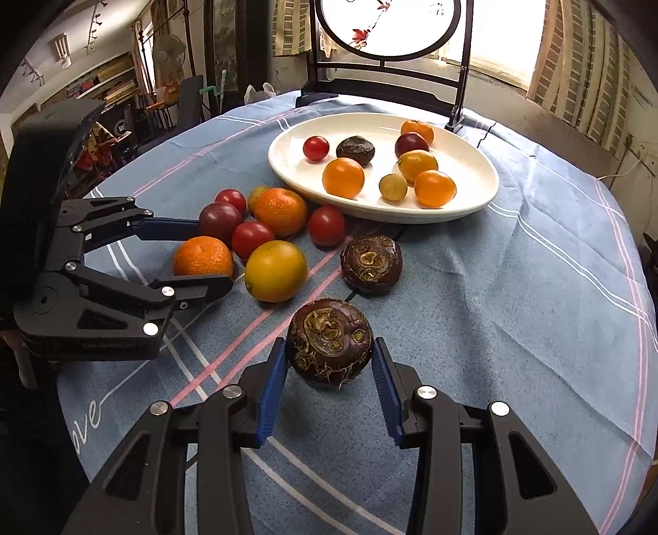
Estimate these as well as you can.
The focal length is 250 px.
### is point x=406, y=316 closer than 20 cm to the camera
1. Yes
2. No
1

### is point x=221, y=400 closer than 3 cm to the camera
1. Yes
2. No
2

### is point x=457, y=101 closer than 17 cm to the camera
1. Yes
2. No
2

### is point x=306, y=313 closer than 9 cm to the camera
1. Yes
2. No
2

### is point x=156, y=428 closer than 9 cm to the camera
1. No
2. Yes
2

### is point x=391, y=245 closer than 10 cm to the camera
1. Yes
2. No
2

